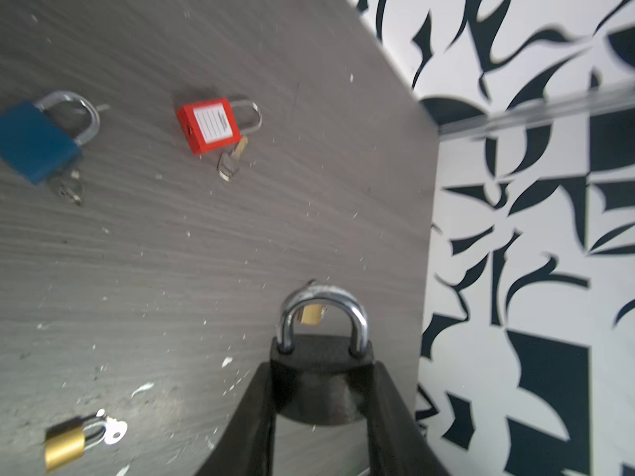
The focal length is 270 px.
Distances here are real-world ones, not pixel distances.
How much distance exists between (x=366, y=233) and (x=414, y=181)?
0.761ft

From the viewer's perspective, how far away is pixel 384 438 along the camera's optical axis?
0.070m

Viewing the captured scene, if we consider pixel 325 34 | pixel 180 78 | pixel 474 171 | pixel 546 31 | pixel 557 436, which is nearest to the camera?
pixel 180 78

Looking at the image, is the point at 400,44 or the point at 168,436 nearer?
the point at 168,436

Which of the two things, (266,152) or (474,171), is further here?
(474,171)

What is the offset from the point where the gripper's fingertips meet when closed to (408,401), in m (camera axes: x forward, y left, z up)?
(0.509, -0.203, -0.293)

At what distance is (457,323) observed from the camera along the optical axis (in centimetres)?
66.4

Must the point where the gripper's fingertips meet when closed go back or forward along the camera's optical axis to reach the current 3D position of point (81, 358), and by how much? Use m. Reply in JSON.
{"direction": "forward", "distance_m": 0.107}

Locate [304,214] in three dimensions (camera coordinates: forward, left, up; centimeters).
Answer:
(36.4, 1.7, 3.1)

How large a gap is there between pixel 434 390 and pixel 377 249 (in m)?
0.412

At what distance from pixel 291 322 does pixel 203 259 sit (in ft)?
0.699

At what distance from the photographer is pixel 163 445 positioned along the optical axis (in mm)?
246

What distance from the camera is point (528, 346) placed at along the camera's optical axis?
56.5cm

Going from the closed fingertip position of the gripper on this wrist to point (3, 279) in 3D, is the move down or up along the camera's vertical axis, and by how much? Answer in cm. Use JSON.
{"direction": "up", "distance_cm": 2.2}

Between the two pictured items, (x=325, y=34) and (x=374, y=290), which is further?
(x=374, y=290)

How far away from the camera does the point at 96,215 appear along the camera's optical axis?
0.671 feet

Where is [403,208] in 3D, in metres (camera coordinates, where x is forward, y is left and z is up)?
(0.577, -0.188, 0.061)

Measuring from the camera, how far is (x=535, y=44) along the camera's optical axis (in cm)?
48.7

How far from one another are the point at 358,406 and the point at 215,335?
229 mm

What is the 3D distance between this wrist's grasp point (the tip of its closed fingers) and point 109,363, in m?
0.207

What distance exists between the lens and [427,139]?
2.194ft

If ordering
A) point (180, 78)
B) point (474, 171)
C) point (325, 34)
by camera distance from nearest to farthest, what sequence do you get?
point (180, 78), point (325, 34), point (474, 171)

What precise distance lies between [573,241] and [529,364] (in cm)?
25.6

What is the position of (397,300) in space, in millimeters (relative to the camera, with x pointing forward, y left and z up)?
(560, -167, -122)

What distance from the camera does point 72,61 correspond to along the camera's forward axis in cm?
19.1

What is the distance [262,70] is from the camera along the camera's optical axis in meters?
0.307

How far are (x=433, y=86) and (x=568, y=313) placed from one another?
0.540 m
